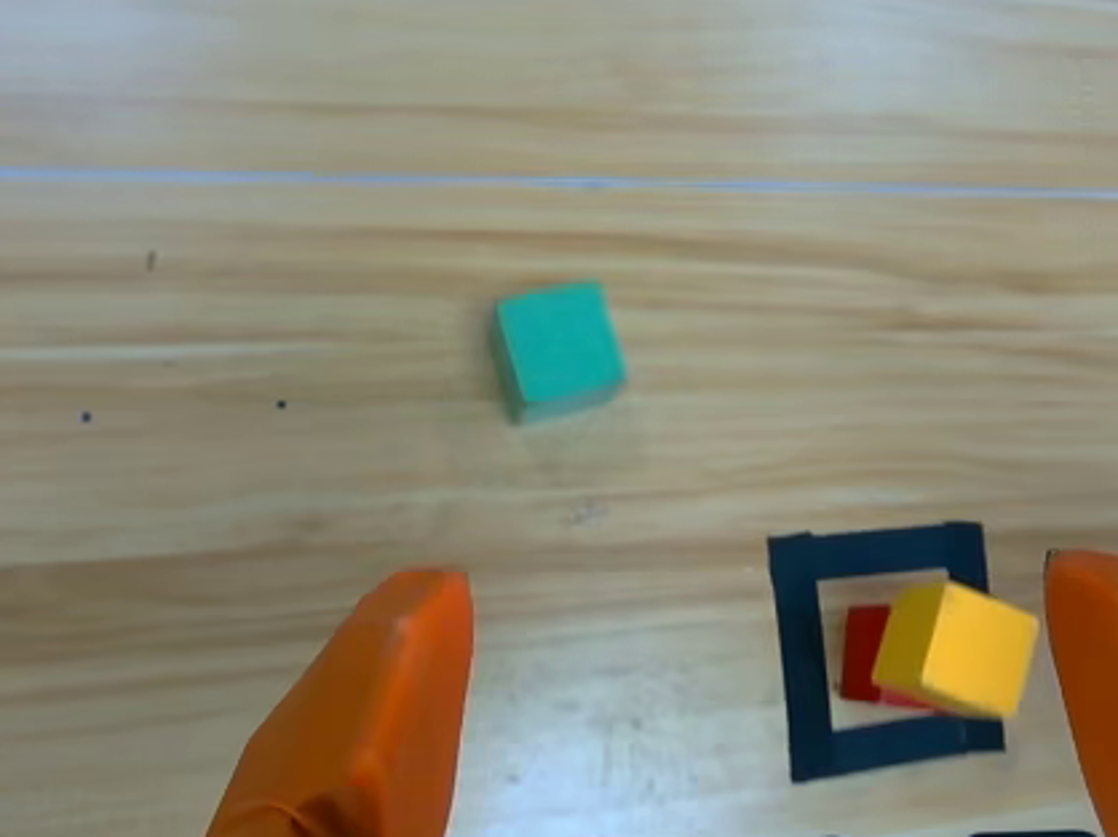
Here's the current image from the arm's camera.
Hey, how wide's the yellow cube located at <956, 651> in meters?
approx. 0.053m
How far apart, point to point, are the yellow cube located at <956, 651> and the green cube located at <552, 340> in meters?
approx. 0.185m
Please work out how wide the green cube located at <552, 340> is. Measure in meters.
approx. 0.045m
